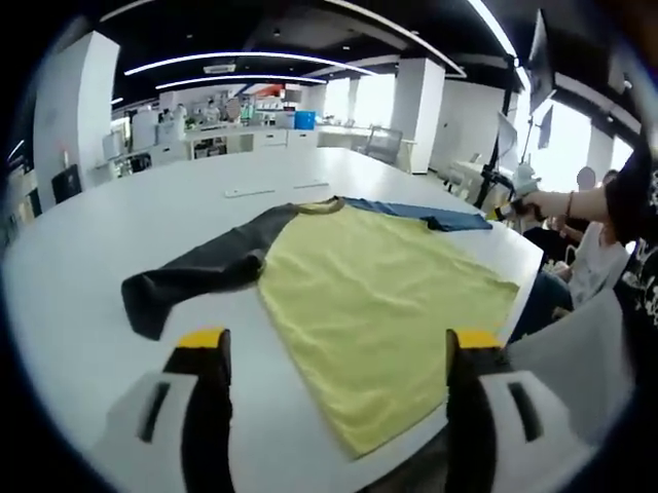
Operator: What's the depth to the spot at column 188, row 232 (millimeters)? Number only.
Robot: 339
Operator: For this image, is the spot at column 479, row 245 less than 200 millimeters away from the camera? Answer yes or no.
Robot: No.
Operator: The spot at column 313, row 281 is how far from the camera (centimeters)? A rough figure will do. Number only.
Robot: 28
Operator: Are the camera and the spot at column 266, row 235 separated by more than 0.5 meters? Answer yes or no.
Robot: No.
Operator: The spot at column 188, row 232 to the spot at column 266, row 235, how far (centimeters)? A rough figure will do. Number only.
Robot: 16
